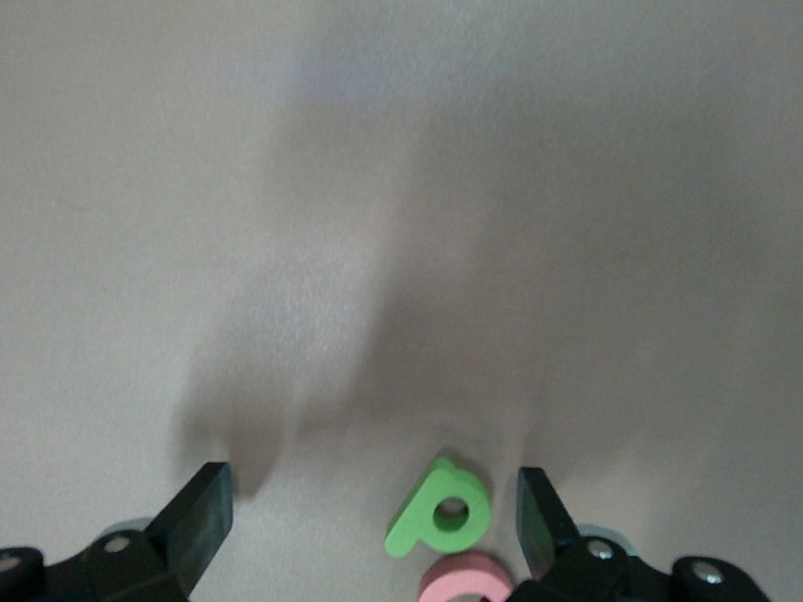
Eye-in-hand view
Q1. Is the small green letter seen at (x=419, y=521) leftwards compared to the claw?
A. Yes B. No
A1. B

